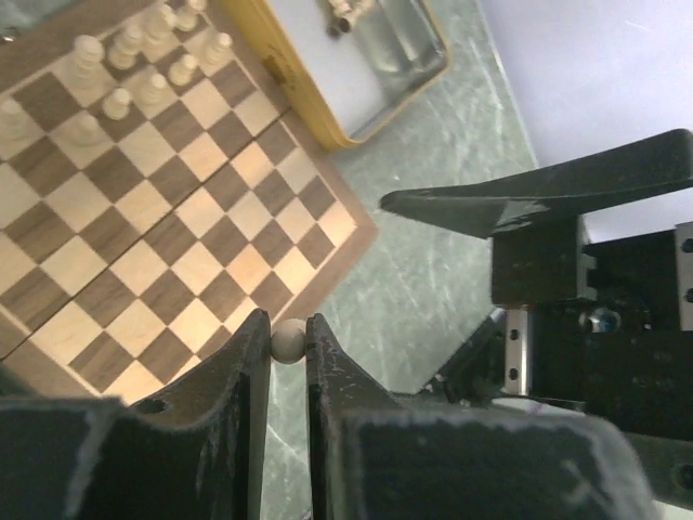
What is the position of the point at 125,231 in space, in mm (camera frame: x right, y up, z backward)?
(-154, 20, -313)

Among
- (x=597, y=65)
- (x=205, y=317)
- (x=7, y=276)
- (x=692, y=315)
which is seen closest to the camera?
(x=692, y=315)

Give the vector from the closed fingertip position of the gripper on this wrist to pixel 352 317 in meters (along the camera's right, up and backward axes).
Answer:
(0.023, -0.039, -0.317)

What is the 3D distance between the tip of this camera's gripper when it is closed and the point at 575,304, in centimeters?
15.0

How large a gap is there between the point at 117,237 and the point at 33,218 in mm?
52

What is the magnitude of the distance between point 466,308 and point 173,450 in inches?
21.82

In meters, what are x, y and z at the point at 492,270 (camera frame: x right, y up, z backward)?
(0.078, -0.006, -0.258)

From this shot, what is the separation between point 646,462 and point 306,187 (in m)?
0.307

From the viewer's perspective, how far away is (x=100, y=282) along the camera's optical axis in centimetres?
30.2

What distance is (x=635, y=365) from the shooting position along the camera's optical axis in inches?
7.63

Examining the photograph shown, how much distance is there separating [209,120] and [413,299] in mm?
285

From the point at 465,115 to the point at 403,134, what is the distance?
0.117 metres

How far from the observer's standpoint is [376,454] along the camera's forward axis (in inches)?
1.28

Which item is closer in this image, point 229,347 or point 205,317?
point 229,347

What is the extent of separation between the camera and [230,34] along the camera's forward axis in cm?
37.2

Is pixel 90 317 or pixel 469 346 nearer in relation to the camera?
pixel 90 317

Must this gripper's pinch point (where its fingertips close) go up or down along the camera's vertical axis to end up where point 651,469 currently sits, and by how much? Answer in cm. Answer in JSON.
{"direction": "down", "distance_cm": 5.5}

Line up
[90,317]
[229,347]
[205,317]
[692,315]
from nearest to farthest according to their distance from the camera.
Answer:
[229,347]
[692,315]
[90,317]
[205,317]

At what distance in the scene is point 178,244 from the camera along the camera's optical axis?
1.102 feet

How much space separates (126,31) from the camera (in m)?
0.304

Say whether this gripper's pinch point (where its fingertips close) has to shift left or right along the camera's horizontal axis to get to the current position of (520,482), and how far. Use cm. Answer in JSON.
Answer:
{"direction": "right", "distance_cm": 3.0}

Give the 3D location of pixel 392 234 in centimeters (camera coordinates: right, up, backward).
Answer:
(4.8, 2.7, -50.4)

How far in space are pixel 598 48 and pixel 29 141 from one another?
0.641 m

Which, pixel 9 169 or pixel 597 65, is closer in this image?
pixel 9 169

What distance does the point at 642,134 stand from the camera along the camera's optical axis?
0.629 metres

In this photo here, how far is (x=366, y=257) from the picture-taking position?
18.94 inches

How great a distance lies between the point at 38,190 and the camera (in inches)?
11.10
